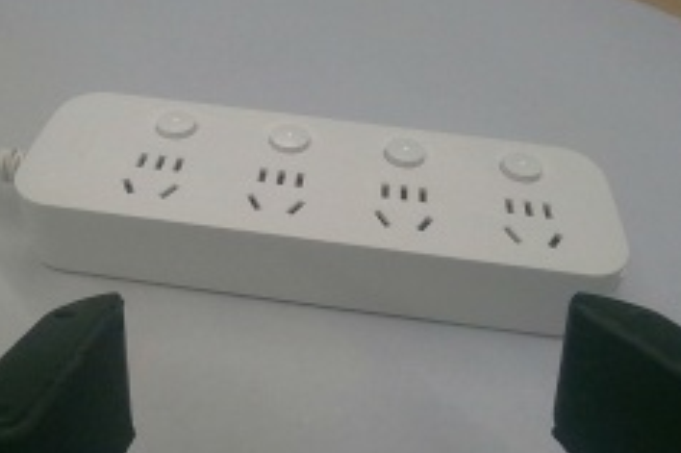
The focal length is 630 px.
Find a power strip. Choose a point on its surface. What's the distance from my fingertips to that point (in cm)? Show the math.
Where the fingertips would meet: at (322, 327), depth ≈ 11.2 cm
Power strip: at (275, 206), depth ≈ 20.5 cm
Ahead = object depth − fingertip depth = 20.5 − 11.2 = 9.3 cm
Right of the fingertips ≈ -0.8 cm
Down from the fingertips ≈ -3.4 cm
Total distance = √(ahead² + right² + down²) = √(9.3² + (-0.8)² + (-3.4)²) = 9.9 cm
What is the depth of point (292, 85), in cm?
31.5
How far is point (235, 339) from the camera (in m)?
0.209
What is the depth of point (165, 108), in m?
0.239
